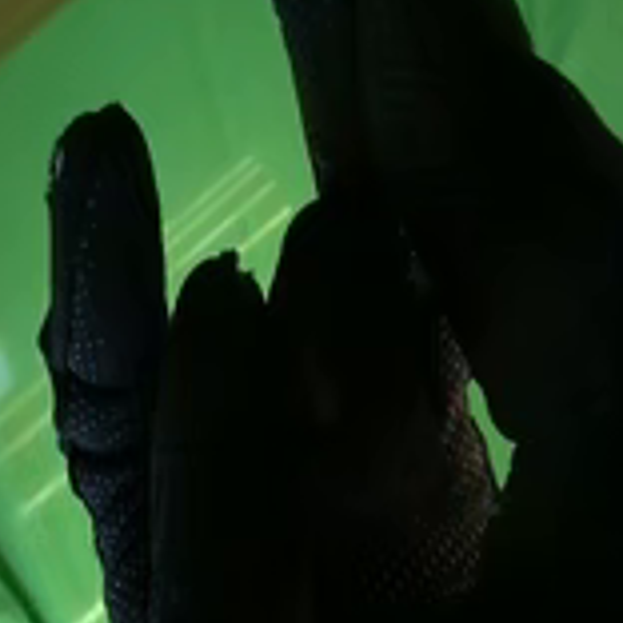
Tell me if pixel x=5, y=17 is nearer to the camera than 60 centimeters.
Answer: yes
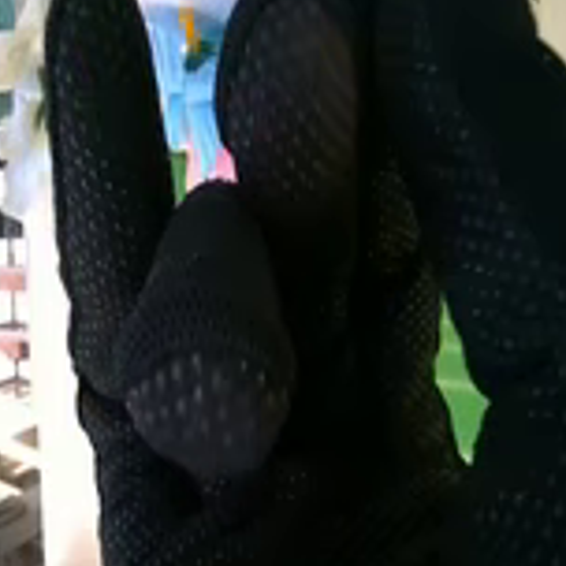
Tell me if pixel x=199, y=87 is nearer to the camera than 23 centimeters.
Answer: yes
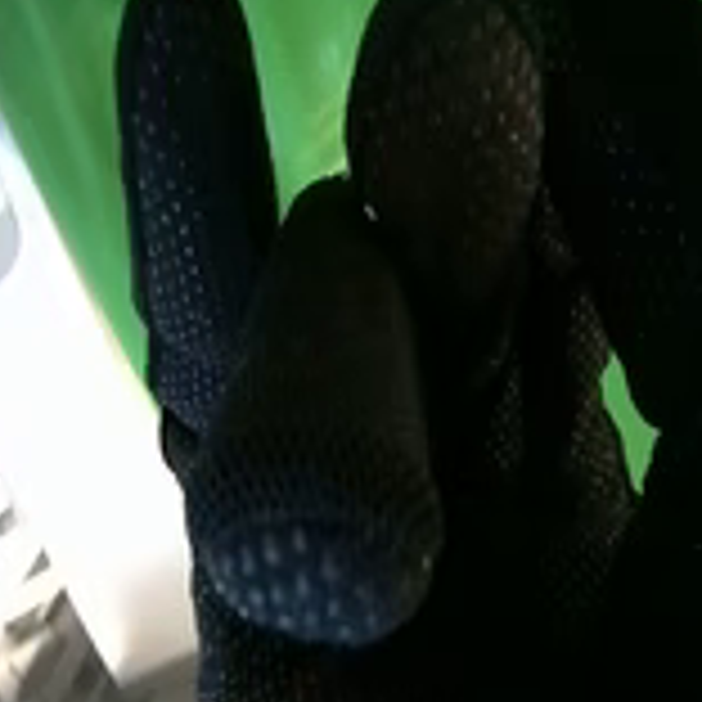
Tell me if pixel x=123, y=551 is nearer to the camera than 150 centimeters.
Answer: no
